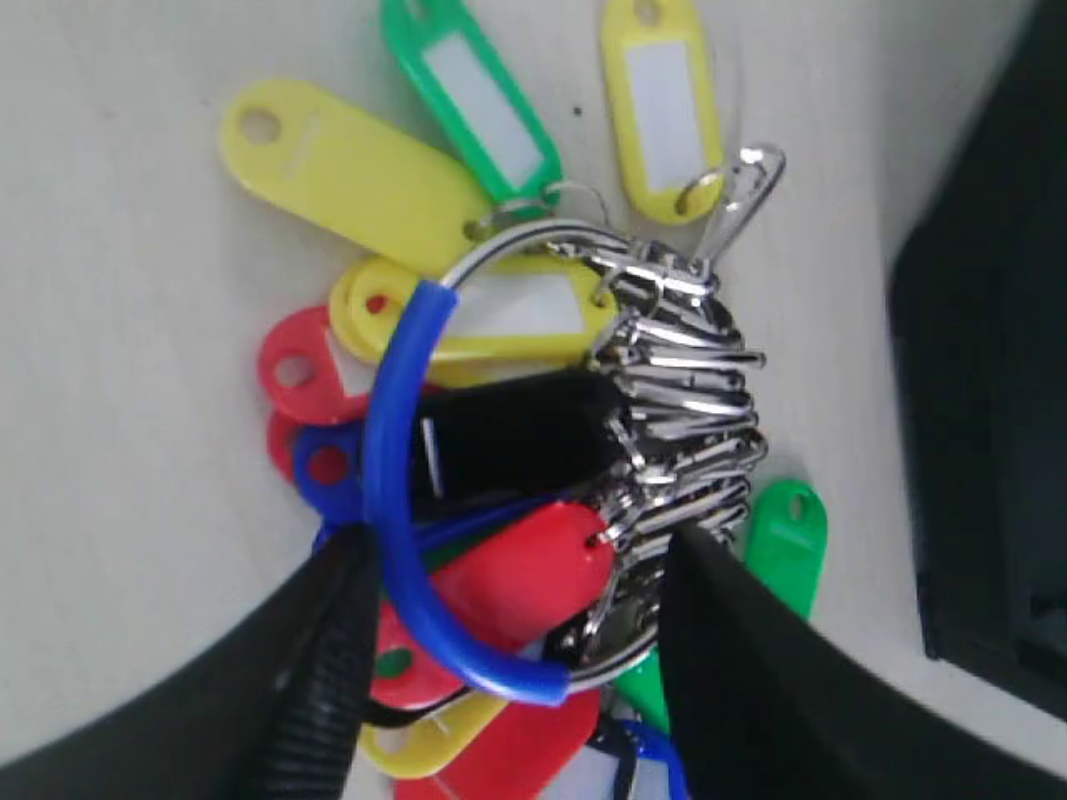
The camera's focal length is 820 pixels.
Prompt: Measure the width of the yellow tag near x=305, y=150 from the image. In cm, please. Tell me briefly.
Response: It's about 2.1 centimetres across.

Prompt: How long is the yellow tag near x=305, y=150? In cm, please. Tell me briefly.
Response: Roughly 4.2 centimetres at its longest.

